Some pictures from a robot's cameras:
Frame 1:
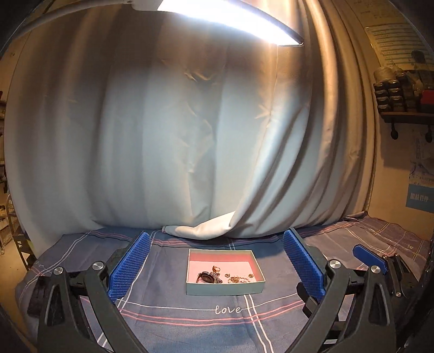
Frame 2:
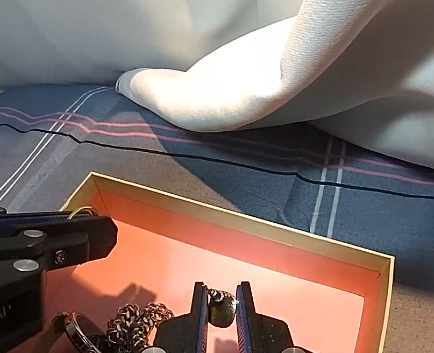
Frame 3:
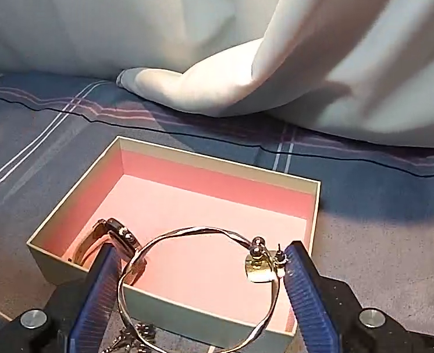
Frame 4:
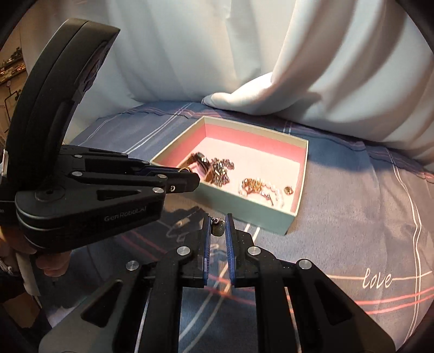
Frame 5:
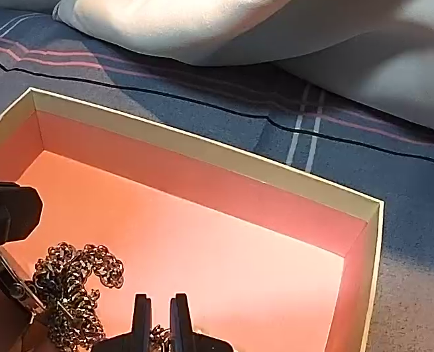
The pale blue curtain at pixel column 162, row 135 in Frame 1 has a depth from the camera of 46.5 centimetres.
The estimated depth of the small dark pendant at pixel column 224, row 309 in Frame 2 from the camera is 11.9 centimetres.
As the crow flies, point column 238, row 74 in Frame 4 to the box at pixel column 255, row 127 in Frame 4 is 21.1 centimetres.
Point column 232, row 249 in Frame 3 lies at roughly 31.0 centimetres from the camera.
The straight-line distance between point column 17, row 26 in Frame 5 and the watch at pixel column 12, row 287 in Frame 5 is 33.0 centimetres.
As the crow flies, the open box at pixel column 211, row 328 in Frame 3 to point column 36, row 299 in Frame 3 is 14.4 centimetres.
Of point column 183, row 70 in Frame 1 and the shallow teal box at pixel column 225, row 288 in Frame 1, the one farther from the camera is point column 183, row 70 in Frame 1.
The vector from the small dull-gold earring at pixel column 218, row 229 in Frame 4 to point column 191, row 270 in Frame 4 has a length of 5.8 centimetres.
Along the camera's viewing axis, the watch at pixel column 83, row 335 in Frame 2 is 14.8 centimetres out.
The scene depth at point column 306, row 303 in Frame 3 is 9.4 centimetres.
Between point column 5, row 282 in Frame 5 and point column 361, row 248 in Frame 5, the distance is 16.1 centimetres.
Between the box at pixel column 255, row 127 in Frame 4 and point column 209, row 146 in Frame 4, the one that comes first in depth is the box at pixel column 255, row 127 in Frame 4.
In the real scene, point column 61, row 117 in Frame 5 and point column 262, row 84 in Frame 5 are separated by 16.3 centimetres, point to point.
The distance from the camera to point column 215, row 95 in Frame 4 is 40.6 centimetres.
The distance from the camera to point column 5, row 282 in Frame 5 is 14.4 centimetres.
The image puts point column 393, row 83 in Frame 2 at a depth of 16.6 centimetres.
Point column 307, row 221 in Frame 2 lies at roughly 23.8 centimetres from the camera.
